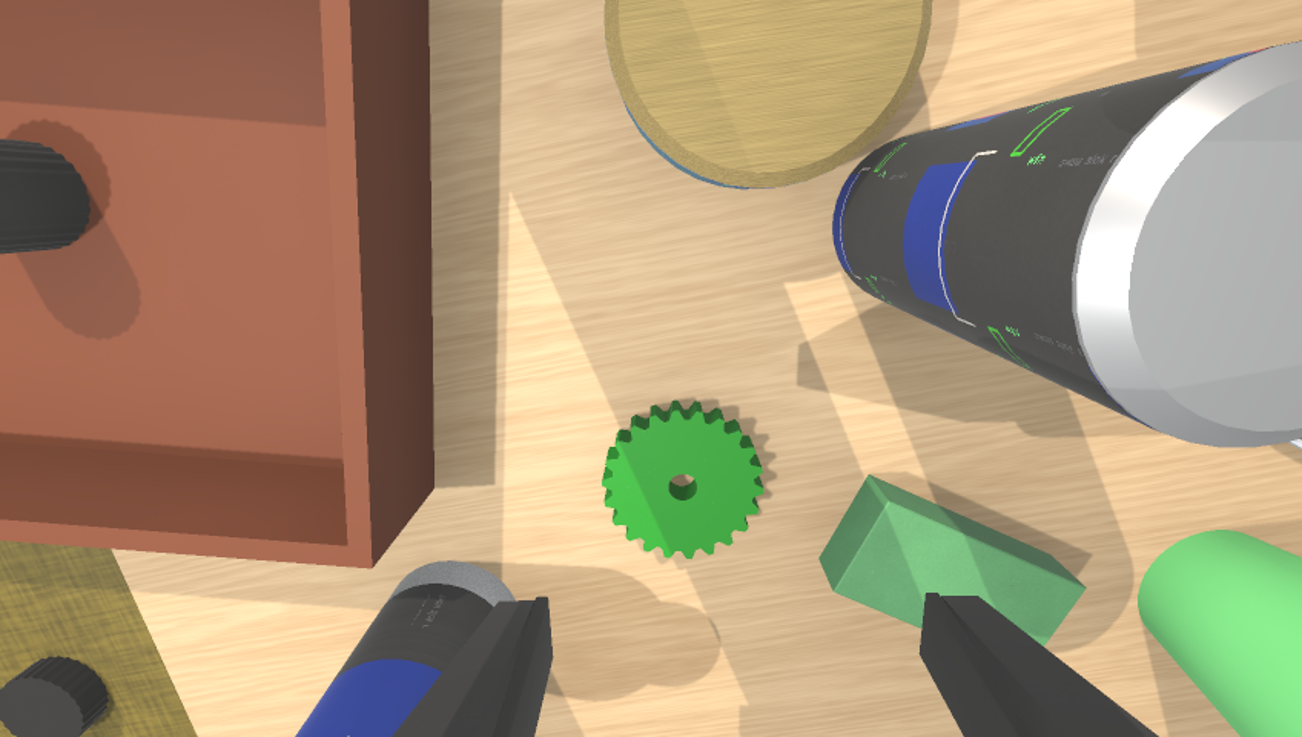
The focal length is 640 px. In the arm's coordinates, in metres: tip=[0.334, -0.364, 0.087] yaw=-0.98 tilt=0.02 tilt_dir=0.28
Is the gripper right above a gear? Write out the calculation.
Gear: pixel (691, 502)
Going straight down, the gripper lands at: (695, 395)
Error right in the image ≈ -0.002 m
Error up in the image ≈ -0.036 m
Image right, in the arm's axes = (cos(yaw), sin(yaw)) = (cos(-0.98), sin(-0.98)) = (0.557, -0.830)
Image up, in the arm's axes = (-sin(yaw), cos(yaw)) = (0.830, 0.557)
Move = error right · image right + error up · image up = -0.002 · (0.557, -0.830) + (-0.036) · (0.830, 0.557) = (-0.031, -0.018) m
New position = tip + move = (0.334, -0.364) + (-0.031, -0.018) = (0.303, -0.382) m
Distance to move = √((-0.031)² + (-0.018)²) = 0.036 m
Lined up (within 0.02 m)? 0.036 ≥ 0.02, so no
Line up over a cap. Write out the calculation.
Cap: pixel (52, 699)
Going straight down, the gripper lands at: (695, 395)
Error right in the image ≈ -0.252 m
Error up in the image ≈ -0.114 m
Image right, in the arm's axes = (cos(yaw), sin(yaw)) = (cos(-0.98), sin(-0.98)) = (0.557, -0.830)
Image up, in the arm's axes = (-sin(yaw), cos(yaw)) = (0.830, 0.557)
Move = error right · image right + error up · image up = -0.252 · (0.557, -0.830) + (-0.114) · (0.830, 0.557) = (-0.235, 0.146) m
New position = tip + move = (0.334, -0.364) + (-0.235, 0.146) = (0.099, -0.218) m
Distance to move = √((-0.235)² + 0.146²) = 0.277 m
Already lined up (within 0.02 m)? 0.277 ≥ 0.02, so no
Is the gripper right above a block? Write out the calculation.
Block: pixel (945, 558)
Going straight down, the gripper lands at: (695, 395)
Error right in the image ≈ 0.083 m
Error up in the image ≈ -0.053 m
Image right, in the arm's axes = (cos(yaw), sin(yaw)) = (cos(-0.98), sin(-0.98)) = (0.557, -0.830)
Image up, in the arm's axes = (-sin(yaw), cos(yaw)) = (0.830, 0.557)
Move = error right · image right + error up · image up = 0.083 · (0.557, -0.830) + (-0.053) · (0.830, 0.557) = (0.002, -0.098) m
New position = tip + move = (0.334, -0.364) + (0.002, -0.098) = (0.336, -0.462) m
Distance to move = √(0.002² + (-0.098)²) = 0.098 m
Lined up (within 0.02 m)? 0.098 ≥ 0.02, so no
